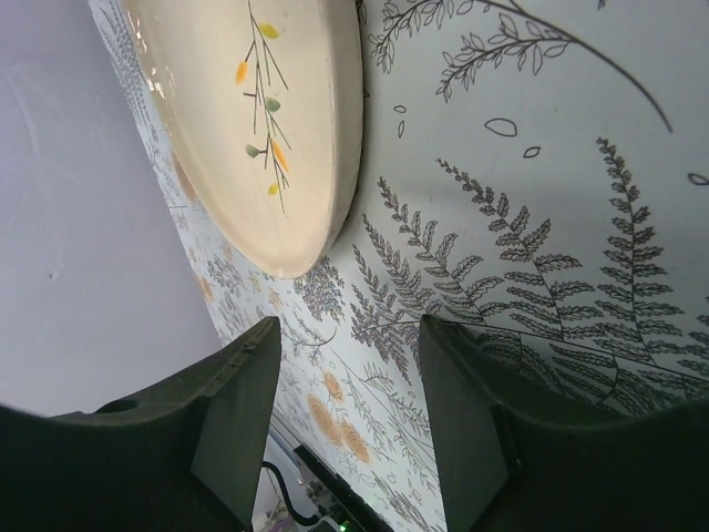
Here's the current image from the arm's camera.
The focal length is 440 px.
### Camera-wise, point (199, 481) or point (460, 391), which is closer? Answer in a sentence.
In this photo, of point (199, 481) and point (460, 391), the one closer to the camera is point (199, 481).

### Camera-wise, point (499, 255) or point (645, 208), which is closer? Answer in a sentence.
In this photo, of point (499, 255) and point (645, 208), the one closer to the camera is point (645, 208).

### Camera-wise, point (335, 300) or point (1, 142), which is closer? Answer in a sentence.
In this photo, of point (335, 300) and point (1, 142), the one closer to the camera is point (335, 300).

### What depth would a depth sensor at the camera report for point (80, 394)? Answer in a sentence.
The camera is separated from point (80, 394) by 19.0 inches.

